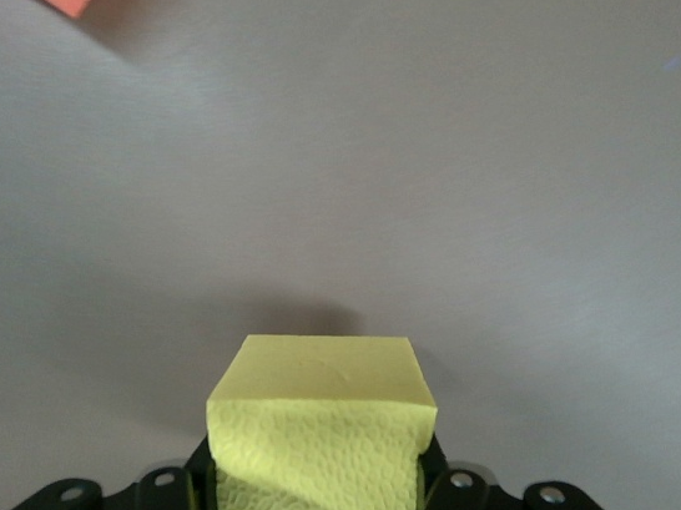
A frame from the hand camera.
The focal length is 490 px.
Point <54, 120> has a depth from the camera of 0.20 m.
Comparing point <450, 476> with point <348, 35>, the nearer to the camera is point <450, 476>.
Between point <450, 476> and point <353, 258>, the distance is 0.11 m.
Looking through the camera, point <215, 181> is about 0.20 m away.
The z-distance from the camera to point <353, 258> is 0.21 m.
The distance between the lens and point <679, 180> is 0.21 m.
